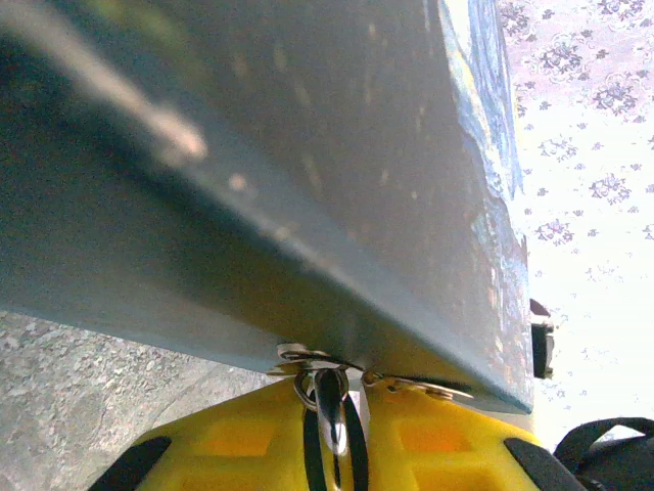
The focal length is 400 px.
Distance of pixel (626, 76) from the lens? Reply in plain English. It's about 511mm away.
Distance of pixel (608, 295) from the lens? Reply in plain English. It's about 550mm away.
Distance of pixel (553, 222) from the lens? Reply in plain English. It's about 558mm away.
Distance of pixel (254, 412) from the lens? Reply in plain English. It's about 71mm away.
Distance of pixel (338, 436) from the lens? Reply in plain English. It's about 64mm away.
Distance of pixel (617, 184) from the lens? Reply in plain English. It's about 530mm away.
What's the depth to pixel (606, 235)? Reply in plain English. Estimated at 542mm.
